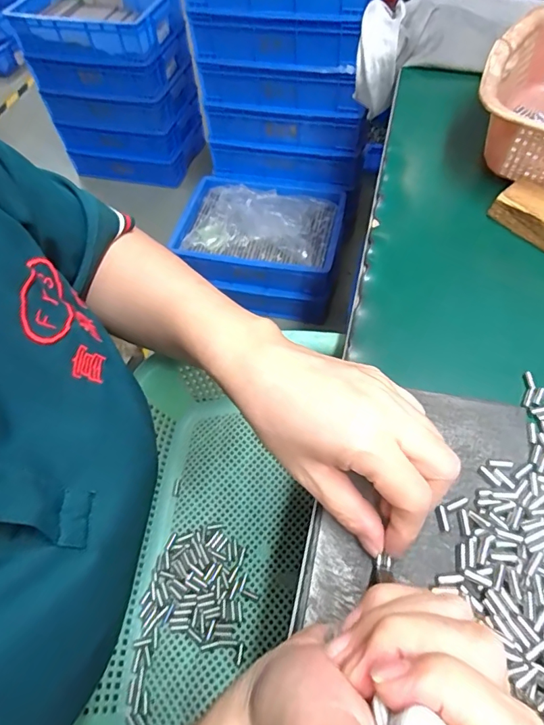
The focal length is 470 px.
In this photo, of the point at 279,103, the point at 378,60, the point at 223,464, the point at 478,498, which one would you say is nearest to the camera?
the point at 478,498

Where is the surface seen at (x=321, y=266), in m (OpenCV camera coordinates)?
(0.115, -0.226, 1.080)

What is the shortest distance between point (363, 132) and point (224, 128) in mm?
348

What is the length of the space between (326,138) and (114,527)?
1.11m

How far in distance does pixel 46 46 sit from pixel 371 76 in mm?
1130

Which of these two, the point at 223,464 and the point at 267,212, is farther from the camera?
the point at 267,212

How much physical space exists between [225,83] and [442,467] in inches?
42.87

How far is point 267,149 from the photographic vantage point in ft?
3.90

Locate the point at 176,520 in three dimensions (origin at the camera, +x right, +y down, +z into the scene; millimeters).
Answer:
(-79, 129, 410)

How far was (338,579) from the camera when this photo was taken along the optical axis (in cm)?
25.2

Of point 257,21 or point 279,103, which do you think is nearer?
point 257,21

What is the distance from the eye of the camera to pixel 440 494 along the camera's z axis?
233mm

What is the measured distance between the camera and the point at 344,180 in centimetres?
122.7

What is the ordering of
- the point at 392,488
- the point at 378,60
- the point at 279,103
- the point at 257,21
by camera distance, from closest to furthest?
the point at 392,488 < the point at 378,60 < the point at 257,21 < the point at 279,103

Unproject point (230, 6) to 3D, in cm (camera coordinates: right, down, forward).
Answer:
(-8.5, -72.7, 90.7)

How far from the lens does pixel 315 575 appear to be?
253 mm

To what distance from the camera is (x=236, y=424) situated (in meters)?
0.44

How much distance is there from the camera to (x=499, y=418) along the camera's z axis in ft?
0.96

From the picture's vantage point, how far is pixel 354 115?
105.2 centimetres

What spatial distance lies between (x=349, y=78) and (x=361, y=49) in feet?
1.62

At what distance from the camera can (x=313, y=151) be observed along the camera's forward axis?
117.1cm

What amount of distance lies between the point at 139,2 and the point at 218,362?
1522 mm

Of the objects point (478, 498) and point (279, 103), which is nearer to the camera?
point (478, 498)
